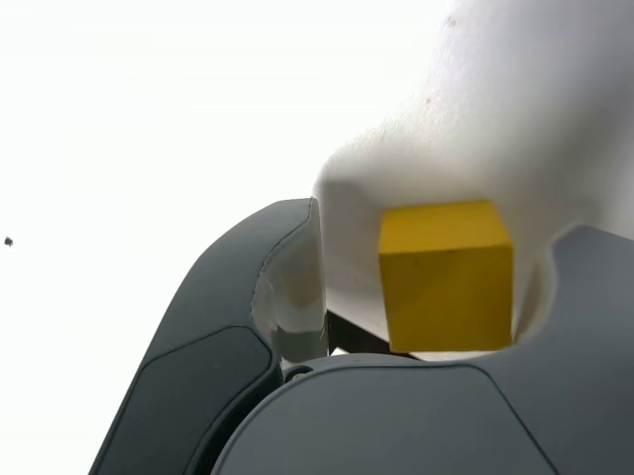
The width of the small matte yellow cube is 4 centimeters.
The distance from the camera to the small matte yellow cube comes out to 12 centimeters.
